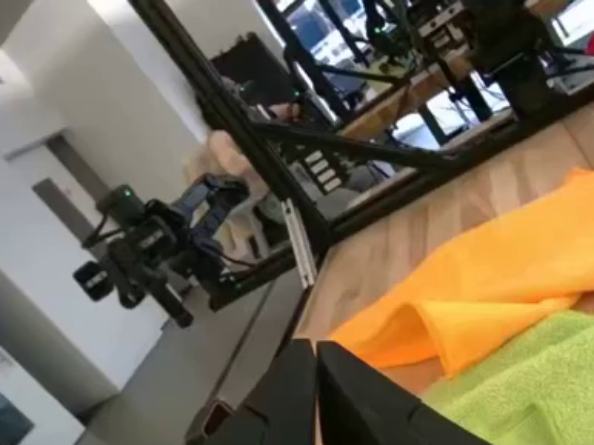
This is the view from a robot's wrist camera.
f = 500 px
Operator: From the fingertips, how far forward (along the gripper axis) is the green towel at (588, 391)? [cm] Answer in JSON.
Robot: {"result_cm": 15.2}
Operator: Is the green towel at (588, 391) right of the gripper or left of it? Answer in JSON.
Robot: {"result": "right"}
